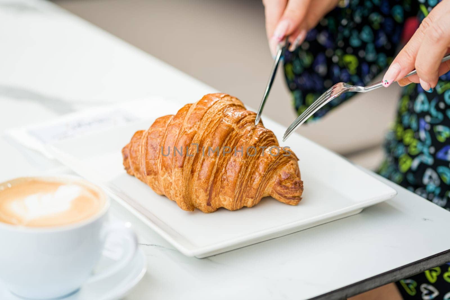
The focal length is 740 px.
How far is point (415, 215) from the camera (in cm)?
56.3
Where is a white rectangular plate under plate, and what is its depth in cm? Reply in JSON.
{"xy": [197, 226], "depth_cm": 52.1}
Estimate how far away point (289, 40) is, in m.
0.708
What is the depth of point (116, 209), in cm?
54.5
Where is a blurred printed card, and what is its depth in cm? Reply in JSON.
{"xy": [86, 123], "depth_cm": 67.7}
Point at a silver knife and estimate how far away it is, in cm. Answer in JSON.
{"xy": [271, 78], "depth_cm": 62.1}
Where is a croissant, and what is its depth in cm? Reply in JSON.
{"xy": [213, 158], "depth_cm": 53.9}
